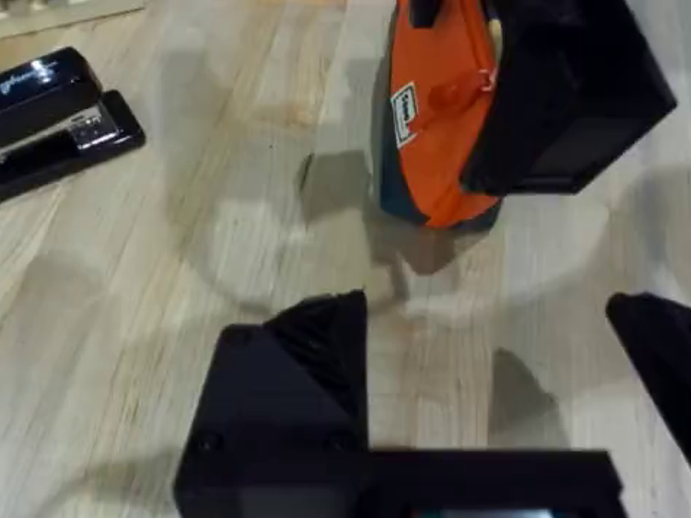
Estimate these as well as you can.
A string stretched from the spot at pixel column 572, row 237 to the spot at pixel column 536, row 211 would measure 29 millimeters.
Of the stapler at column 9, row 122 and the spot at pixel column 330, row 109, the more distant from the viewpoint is the spot at pixel column 330, row 109.
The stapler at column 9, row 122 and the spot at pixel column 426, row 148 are 224 millimeters apart.
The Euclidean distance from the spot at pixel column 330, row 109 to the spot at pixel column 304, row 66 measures 43 millimeters.
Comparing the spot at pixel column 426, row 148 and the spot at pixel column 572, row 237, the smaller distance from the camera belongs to the spot at pixel column 426, row 148.
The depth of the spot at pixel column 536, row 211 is 354 millimeters.
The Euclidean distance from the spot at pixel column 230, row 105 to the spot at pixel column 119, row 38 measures 96 millimeters.
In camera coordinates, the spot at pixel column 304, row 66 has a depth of 387 millimeters.
